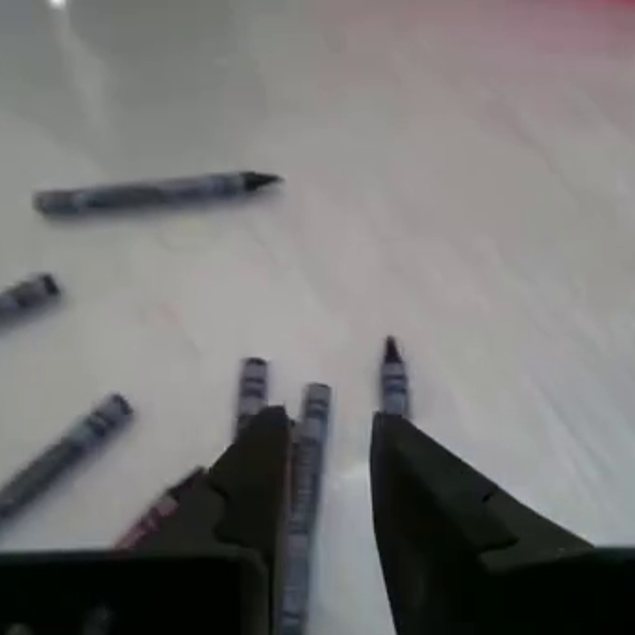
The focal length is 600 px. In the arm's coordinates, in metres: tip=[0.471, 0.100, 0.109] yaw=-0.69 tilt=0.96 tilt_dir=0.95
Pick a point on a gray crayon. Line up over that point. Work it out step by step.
Gray crayon: pixel (323, 439)
Going straight down, the gripper lands at: (337, 547)
Gap right in the picture ~ -0.003 m
Gap up in the picture ~ 0.031 m
Picture right, in the arm's axes = (cos(yaw), sin(yaw)) = (cos(-0.69), sin(-0.69)) = (0.771, -0.637)
Picture up, in the arm's axes = (-sin(yaw), cos(yaw)) = (0.637, 0.771)
Move = gap right * picture right + gap up * picture up = -0.003 * (0.771, -0.637) + 0.031 * (0.637, 0.771) = (0.017, 0.026) m
Goal = tip + move = (0.471, 0.100) + (0.017, 0.026) = (0.488, 0.126) m
Length of the move = sqrt(0.017**2 + 0.026**2) = 0.031 m
Lined up already (within 0.02 m)? 0.031 >= 0.02, so no
